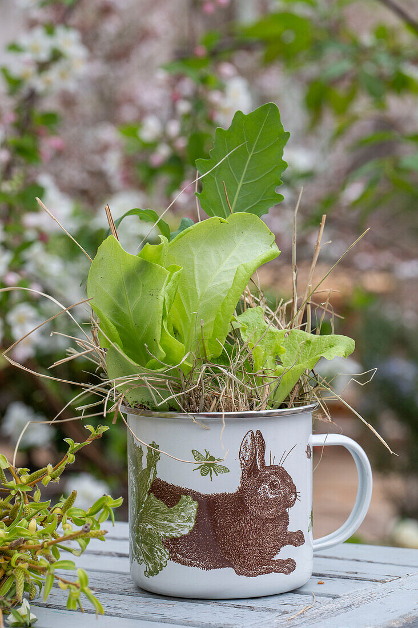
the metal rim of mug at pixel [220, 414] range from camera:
43.9 centimetres.
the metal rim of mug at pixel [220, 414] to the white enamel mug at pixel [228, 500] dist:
4.1 centimetres.
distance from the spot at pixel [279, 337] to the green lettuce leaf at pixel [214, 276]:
4.4 centimetres.
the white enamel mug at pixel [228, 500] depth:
44.5 centimetres.
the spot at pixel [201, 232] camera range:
45.1 centimetres.
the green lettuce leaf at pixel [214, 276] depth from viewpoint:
45.4 centimetres.
